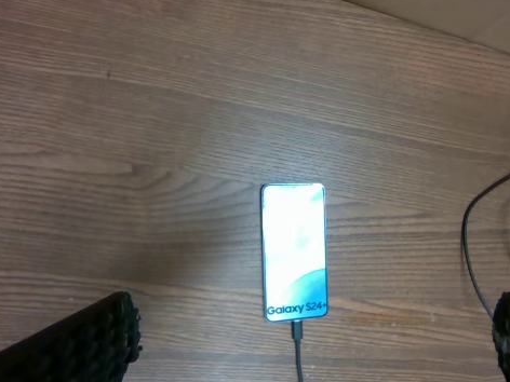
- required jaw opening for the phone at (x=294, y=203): 74 millimetres
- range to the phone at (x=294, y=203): 411 millimetres
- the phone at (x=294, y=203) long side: 157 millimetres
